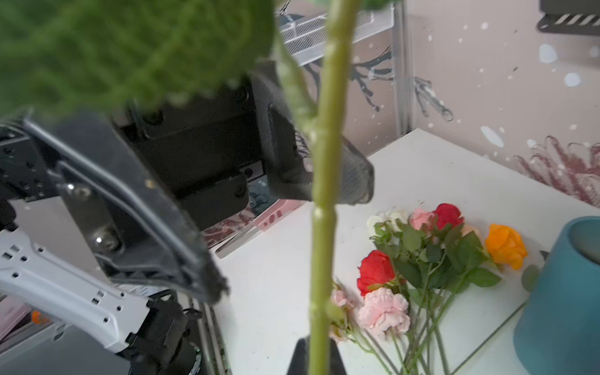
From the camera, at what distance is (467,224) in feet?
1.863

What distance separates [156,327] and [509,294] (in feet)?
1.796

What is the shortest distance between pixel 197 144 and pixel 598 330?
0.391m

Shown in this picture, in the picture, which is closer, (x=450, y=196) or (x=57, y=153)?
(x=57, y=153)

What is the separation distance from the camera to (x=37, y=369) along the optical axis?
1.991ft

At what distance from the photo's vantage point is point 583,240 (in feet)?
0.929

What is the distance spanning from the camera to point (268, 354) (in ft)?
1.628

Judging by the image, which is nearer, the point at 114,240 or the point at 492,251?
the point at 114,240

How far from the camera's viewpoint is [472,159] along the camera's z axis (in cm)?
70.0

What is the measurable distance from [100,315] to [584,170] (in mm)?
838

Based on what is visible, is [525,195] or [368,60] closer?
[525,195]

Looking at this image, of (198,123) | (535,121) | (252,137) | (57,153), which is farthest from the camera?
(535,121)

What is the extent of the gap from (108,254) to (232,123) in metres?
0.075

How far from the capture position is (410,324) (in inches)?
18.21

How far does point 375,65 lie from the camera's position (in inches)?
31.28

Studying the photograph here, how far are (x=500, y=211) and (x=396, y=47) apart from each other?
48.2cm

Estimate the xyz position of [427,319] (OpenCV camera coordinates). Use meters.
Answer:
(0.201, 0.193, 0.441)

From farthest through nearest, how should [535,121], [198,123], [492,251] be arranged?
[535,121] → [492,251] → [198,123]

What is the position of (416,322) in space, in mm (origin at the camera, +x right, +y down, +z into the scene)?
(186, 200, 448)

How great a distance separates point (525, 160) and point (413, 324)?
446mm

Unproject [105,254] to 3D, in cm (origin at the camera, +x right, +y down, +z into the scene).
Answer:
(-7.2, 2.4, 11.3)

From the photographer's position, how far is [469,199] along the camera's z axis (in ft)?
2.009

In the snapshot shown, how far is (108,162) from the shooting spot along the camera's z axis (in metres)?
0.085
